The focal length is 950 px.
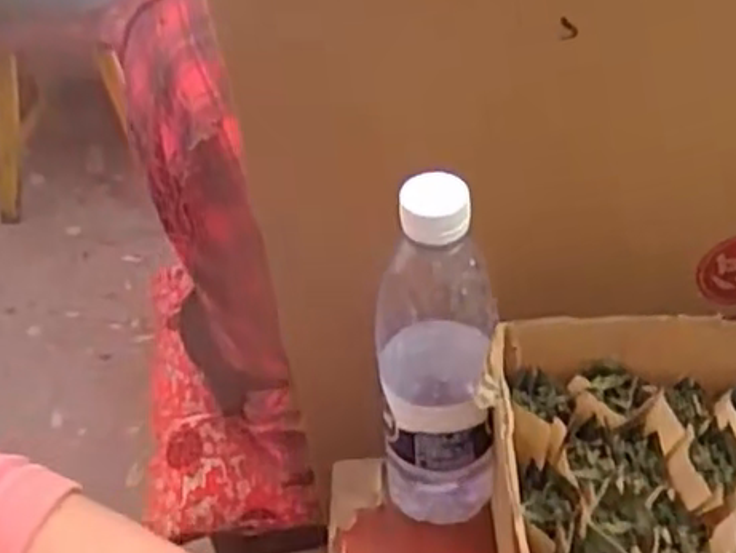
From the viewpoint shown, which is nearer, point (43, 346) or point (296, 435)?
point (296, 435)

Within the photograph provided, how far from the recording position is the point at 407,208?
0.430 meters

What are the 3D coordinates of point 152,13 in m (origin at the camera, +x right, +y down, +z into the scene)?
(-0.189, -0.230, 0.827)

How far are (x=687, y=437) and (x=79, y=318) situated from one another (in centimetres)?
177.4

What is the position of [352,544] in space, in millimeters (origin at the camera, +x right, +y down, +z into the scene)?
(-10, 160, 568)

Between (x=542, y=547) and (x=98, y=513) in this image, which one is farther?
(x=542, y=547)

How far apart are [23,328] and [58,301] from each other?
0.412ft

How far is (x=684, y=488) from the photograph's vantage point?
1.506ft

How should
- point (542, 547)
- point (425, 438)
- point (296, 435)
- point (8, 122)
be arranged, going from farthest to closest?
point (8, 122) → point (296, 435) → point (425, 438) → point (542, 547)

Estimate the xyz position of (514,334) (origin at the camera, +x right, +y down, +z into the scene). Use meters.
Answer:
(0.073, 0.029, 0.474)

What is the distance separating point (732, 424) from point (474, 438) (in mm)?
131

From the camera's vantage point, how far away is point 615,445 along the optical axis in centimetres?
46.7

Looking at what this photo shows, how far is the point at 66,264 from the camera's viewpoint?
2180 millimetres

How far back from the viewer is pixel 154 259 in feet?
7.034

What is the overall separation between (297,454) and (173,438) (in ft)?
0.810

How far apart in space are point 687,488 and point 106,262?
6.141 feet

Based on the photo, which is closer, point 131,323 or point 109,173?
point 131,323

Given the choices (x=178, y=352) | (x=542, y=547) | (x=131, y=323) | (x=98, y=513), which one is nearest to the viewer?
(x=98, y=513)

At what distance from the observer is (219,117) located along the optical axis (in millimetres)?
746

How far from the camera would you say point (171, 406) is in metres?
1.237

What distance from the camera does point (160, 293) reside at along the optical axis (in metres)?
1.421

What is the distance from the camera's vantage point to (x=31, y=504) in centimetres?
37.7

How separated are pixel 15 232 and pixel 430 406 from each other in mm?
2041
